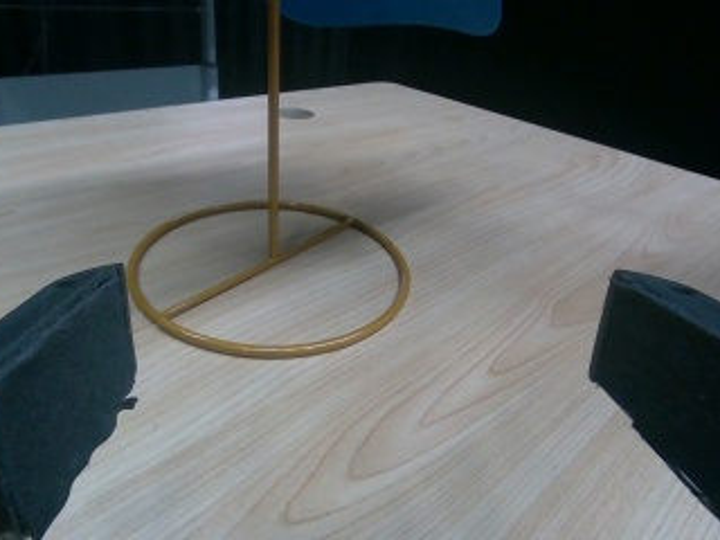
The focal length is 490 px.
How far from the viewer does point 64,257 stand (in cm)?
26.6

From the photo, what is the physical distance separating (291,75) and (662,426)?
264.1 centimetres

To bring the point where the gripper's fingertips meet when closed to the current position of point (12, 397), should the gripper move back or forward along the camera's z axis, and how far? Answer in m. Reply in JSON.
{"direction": "back", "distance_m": 0.060}

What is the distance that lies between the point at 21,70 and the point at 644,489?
1.96m

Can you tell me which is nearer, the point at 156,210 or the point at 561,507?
the point at 561,507

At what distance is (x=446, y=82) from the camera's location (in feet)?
5.33

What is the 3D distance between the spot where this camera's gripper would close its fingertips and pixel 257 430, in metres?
0.10

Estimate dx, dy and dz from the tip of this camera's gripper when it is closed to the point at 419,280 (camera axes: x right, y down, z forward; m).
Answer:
(0.035, -0.002, 0.177)

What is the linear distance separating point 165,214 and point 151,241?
41 millimetres

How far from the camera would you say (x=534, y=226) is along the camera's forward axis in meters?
0.37

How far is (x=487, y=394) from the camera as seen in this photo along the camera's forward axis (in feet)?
0.71

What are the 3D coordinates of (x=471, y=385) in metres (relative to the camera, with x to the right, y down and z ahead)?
(0.049, 0.051, 0.221)

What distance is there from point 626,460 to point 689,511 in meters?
0.02

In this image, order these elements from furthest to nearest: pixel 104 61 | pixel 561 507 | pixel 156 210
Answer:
pixel 104 61, pixel 156 210, pixel 561 507

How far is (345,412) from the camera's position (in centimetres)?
19.8

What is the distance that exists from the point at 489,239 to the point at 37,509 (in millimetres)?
319

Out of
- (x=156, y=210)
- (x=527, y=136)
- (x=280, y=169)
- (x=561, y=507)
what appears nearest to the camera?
(x=561, y=507)

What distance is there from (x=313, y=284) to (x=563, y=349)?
0.433ft

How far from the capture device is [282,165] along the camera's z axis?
422 mm

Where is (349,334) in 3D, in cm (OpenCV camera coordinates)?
(-0.5, 3.1, 23.5)

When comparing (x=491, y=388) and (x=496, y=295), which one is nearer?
(x=491, y=388)

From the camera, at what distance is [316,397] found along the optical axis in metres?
0.20

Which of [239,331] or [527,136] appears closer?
[239,331]

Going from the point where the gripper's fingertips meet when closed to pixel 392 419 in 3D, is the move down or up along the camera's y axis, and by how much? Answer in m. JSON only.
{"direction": "down", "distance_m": 0.053}

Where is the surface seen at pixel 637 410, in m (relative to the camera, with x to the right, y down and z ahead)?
(0.046, 0.024, 0.085)

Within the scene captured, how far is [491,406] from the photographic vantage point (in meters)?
0.21

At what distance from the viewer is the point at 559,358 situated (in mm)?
245
